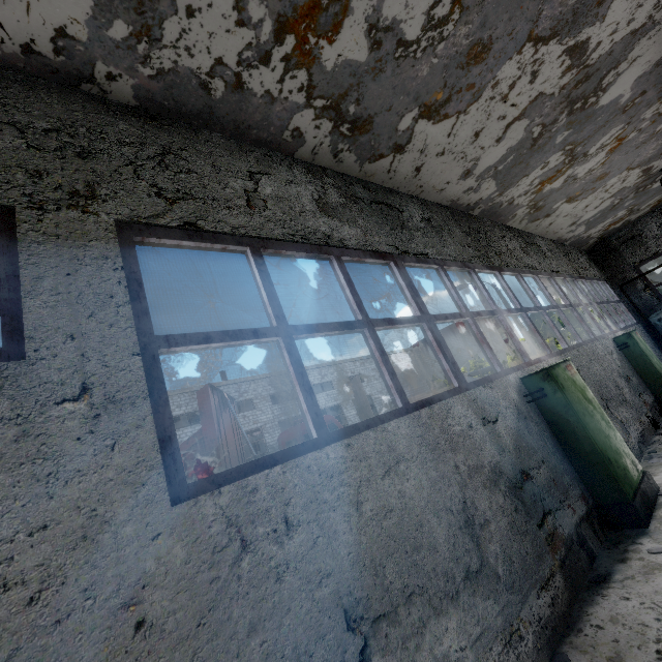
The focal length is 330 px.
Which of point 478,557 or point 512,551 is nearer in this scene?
point 478,557

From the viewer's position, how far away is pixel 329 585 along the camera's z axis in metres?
2.47

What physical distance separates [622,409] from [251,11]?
10.5 meters

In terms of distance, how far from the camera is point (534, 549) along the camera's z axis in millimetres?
3879

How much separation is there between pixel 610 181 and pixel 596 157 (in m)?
2.51

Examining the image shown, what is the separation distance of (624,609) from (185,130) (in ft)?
24.0

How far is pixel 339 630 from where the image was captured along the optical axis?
93.0 inches

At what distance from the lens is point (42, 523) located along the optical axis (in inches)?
71.9

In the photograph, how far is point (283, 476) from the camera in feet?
8.82

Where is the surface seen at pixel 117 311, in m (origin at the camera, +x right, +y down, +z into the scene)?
(-1.68, -0.15, 2.61)

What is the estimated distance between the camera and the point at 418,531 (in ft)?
10.3

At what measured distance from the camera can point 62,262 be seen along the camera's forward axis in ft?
8.41

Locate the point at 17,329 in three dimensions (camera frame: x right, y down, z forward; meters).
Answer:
(-2.11, -0.01, 2.23)

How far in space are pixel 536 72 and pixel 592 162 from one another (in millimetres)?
5098

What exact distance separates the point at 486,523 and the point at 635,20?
8134 millimetres

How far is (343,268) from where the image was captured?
4.64 meters

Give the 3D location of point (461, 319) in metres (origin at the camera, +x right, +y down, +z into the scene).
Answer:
(2.32, -0.21, 5.88)

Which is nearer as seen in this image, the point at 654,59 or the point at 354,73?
the point at 354,73

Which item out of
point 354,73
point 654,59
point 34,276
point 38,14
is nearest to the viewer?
point 34,276

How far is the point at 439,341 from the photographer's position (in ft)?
16.6

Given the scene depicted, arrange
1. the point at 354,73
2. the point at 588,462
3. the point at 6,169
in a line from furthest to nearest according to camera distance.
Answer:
the point at 588,462
the point at 354,73
the point at 6,169

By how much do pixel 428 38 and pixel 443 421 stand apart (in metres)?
5.06

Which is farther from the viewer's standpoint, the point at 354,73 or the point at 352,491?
the point at 354,73
